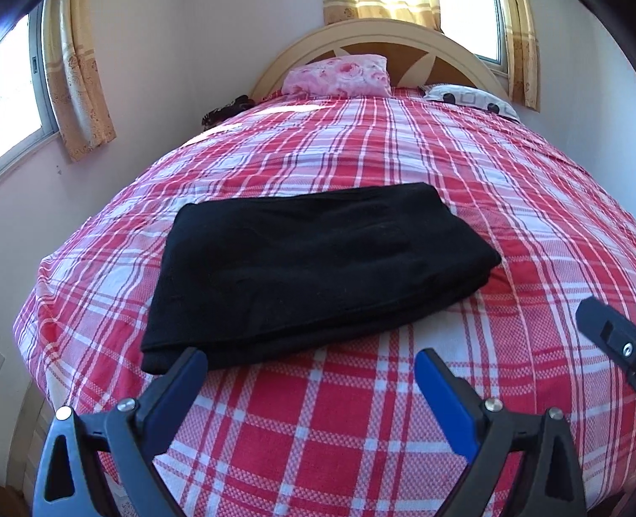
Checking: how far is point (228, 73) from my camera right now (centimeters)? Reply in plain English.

Maybe 144.8 cm.

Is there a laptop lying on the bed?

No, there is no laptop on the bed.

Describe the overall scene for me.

A bed with a red and white plaid cover stands in a bright room, with a curved headboard and pillows at the far end. A folded black cloth lies on top of the bed. Curtained windows let in daylight, and gripper parts show at the bottom and right edges.

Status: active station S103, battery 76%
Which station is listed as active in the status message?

Station S103

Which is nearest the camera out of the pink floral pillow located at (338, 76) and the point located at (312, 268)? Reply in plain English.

The point located at (312, 268), I think.

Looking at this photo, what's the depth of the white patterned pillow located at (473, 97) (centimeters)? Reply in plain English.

About 102.4 cm from the camera.

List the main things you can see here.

Bed, plaid bedspread, folded black cloth, pillows, headboard, curtains, windows, gripper jaws

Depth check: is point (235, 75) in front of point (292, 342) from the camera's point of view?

no

